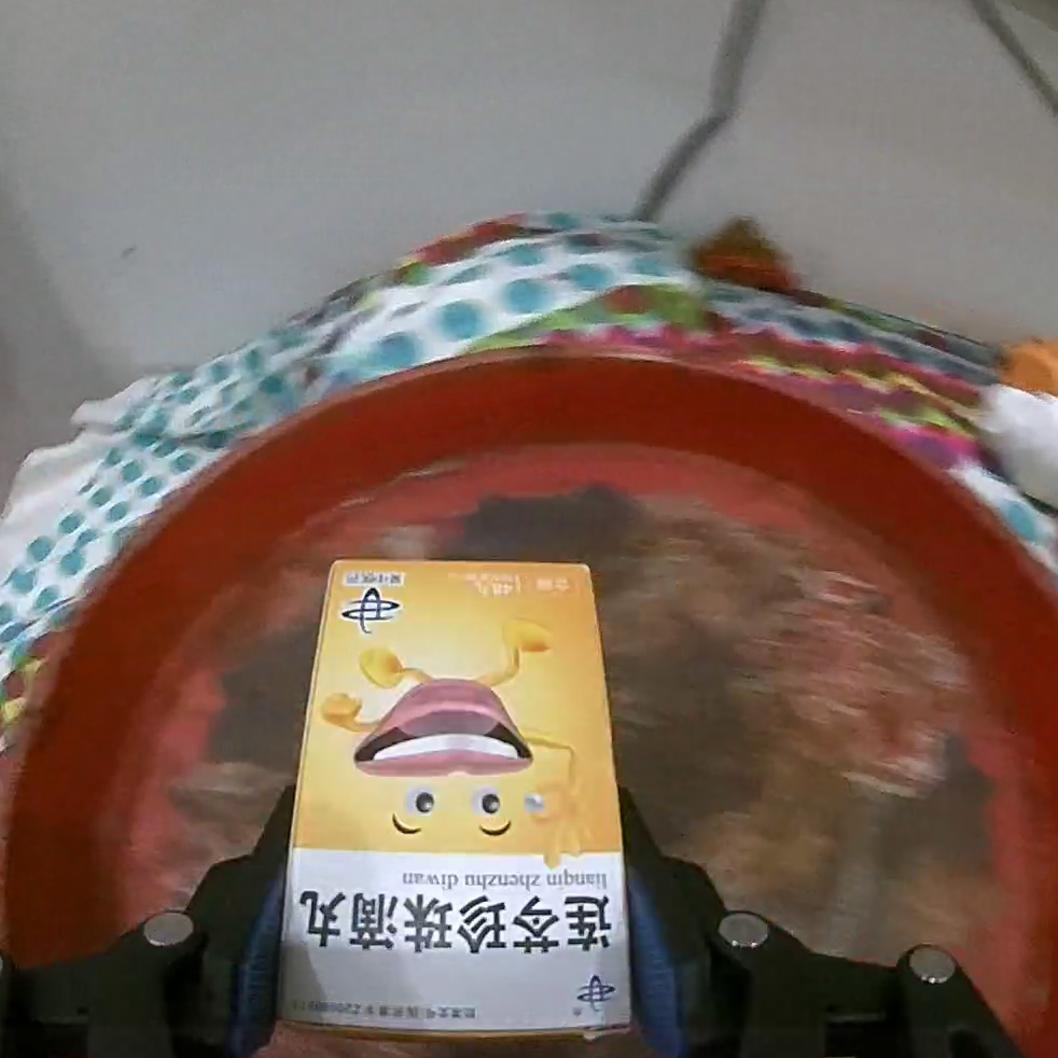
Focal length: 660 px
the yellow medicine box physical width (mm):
51
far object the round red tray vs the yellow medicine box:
round red tray
